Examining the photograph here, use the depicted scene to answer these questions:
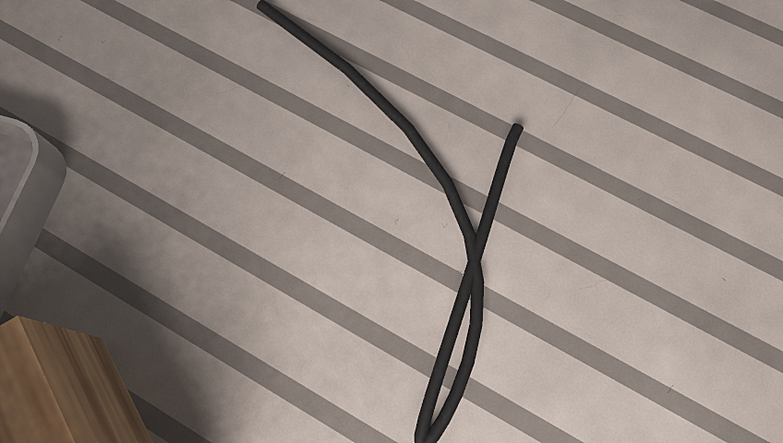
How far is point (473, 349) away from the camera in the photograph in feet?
0.831

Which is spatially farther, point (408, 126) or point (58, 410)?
point (408, 126)

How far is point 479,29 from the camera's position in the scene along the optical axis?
0.303 m

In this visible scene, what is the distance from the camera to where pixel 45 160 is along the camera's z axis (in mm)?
265

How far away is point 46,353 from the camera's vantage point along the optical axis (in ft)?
0.673

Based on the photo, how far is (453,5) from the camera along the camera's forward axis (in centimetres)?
30.7

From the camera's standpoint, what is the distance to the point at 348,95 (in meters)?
0.293

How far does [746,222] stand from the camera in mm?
274

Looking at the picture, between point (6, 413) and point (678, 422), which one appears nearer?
point (6, 413)

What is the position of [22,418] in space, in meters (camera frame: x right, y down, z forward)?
(-0.112, 0.060, 0.192)

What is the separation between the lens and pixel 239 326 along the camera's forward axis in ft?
0.857

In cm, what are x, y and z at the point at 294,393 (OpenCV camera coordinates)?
(-3.9, 6.9, 25.3)

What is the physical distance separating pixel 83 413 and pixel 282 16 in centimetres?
19.2

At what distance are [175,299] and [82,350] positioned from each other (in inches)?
1.65

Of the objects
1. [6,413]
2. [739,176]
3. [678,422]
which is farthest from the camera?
[739,176]

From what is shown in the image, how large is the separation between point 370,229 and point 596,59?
5.34 inches

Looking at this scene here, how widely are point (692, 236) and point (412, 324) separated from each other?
0.128 m

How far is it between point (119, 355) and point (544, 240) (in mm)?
184

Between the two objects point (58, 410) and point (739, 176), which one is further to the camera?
point (739, 176)

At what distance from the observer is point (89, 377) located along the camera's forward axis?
0.740 ft

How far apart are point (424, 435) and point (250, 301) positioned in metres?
0.090

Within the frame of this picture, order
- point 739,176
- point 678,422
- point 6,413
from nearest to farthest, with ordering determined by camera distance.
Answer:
point 6,413
point 678,422
point 739,176

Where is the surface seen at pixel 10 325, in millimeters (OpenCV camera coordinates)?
(-121, 33, 200)
